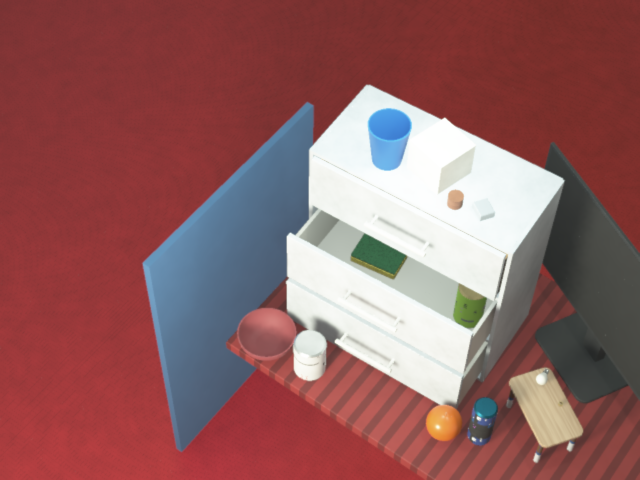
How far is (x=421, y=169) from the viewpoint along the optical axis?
8.211ft

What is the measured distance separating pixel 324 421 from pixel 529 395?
109.8 cm

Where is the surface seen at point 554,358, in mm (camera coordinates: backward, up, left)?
(-2858, -278, -549)

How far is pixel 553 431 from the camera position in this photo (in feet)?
8.682

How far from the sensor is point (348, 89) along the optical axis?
449.5 centimetres

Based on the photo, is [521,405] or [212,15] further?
[212,15]

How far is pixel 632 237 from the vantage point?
410.4 cm

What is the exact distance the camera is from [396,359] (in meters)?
2.753

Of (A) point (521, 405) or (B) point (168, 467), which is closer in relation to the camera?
(A) point (521, 405)

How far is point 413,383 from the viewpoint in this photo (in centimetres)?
278.5

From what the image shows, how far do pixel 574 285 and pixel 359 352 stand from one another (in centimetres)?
51.6

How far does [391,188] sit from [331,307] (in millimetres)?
375

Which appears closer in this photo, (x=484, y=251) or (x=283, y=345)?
(x=484, y=251)

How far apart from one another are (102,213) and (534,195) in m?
2.013

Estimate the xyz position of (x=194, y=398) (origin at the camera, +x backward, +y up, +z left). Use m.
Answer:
(-3.485, -0.453, 0.359)

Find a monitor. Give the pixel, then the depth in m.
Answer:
[593,290], 2.712 m

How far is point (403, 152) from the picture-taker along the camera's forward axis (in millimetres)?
2511

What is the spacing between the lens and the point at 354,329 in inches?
109.00

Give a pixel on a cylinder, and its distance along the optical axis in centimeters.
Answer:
[455, 199], 246.6 centimeters
